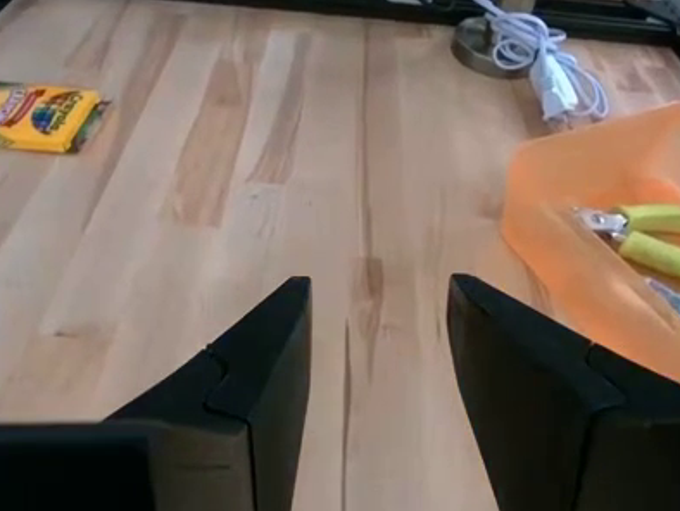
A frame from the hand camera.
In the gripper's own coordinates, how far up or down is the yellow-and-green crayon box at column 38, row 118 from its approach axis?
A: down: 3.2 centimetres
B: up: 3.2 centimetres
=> A
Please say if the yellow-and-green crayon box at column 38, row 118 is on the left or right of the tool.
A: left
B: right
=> A
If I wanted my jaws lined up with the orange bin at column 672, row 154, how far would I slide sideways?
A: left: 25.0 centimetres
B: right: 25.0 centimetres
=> B
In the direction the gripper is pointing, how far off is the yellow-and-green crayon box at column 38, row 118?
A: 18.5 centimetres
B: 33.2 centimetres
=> B
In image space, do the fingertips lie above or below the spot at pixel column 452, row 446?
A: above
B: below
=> A
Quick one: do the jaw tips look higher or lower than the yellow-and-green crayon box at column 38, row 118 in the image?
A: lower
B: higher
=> A
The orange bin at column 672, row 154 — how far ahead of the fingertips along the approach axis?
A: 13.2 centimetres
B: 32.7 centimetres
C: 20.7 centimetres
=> B
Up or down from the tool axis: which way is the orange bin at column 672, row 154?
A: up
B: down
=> B
